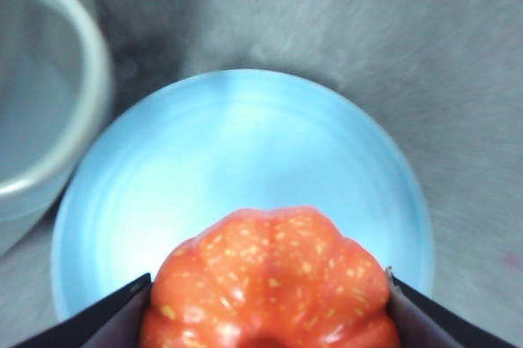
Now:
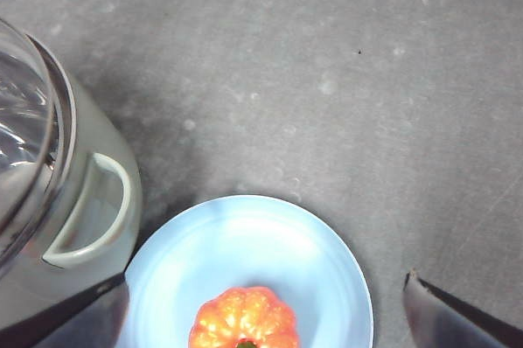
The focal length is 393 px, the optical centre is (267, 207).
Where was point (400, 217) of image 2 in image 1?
[471, 131]
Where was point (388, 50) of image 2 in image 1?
out of view
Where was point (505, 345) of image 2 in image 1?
on the gripper
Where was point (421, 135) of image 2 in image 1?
[522, 11]
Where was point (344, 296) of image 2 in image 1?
[385, 233]
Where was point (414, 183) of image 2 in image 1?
[500, 84]
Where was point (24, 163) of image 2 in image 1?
out of view
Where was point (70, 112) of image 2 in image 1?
out of view
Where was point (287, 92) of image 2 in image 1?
out of view
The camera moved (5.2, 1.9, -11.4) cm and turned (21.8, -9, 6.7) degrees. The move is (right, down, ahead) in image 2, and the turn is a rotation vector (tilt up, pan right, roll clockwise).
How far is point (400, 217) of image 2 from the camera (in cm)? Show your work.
Same point in image 1: (471, 131)
Lens distortion: small
Corrected for the turn = (471, 131) rotated by (-21.8, 9, -6.7) degrees = (551, 253)
Parallax in x = 551 - 400 = 151 px
Pixels from centre = 551 - 267 = 284 px
Depth = (focal length × move right - pixels from centre × move ahead) / parallax = (393 × 5.2 - 284 × (-11.4)) / 151 = (2043.6 - (-3237.6)) / 151 = 5281.2 / 151 = 35.0 cm
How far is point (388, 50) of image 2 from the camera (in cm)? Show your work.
Same point in image 1: out of view, so can't triangulate
Estimated depth ≈ 41.9 cm
